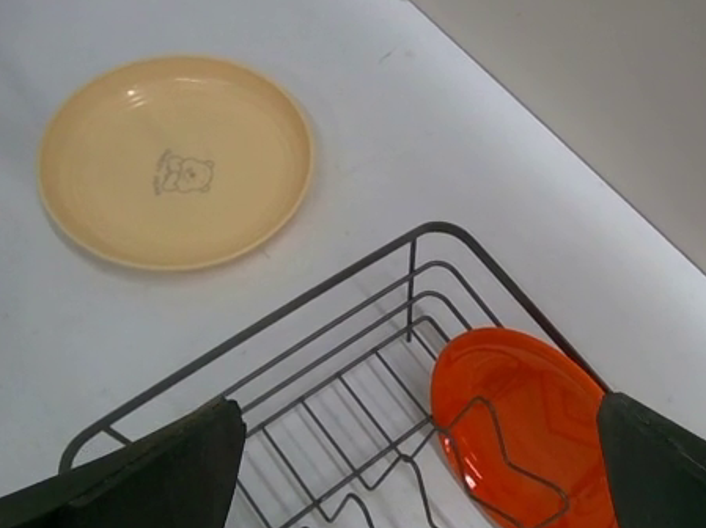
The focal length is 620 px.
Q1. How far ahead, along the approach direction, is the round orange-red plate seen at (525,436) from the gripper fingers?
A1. 4.1in in the pointing direction.

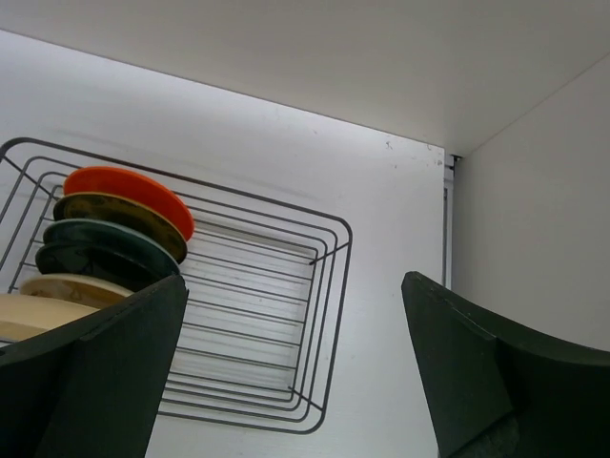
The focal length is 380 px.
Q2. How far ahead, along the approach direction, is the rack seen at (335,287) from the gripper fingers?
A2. 8.5in in the pointing direction.

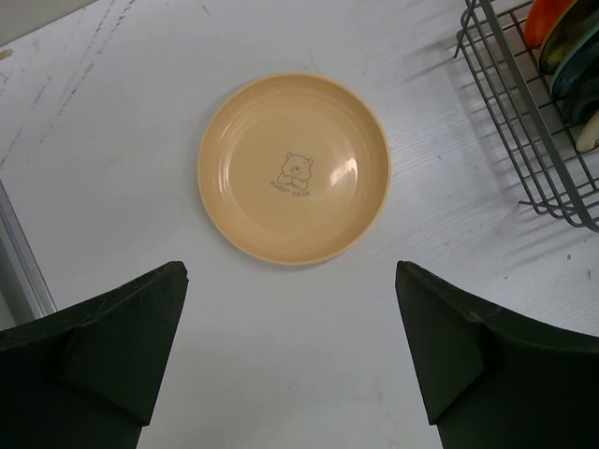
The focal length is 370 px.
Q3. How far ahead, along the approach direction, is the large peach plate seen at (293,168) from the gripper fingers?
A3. 8.6in in the pointing direction.

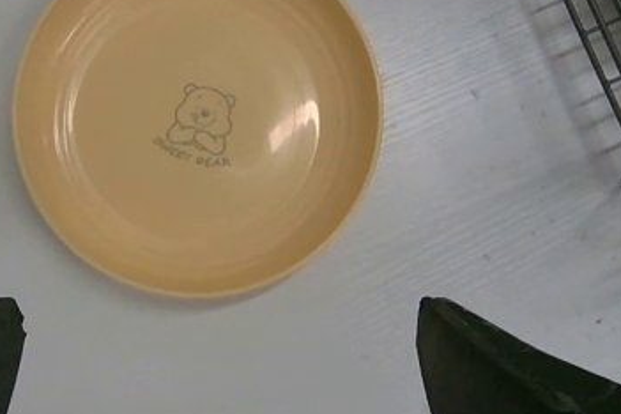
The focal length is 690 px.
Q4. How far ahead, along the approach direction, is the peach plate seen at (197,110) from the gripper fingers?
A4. 8.7in in the pointing direction.

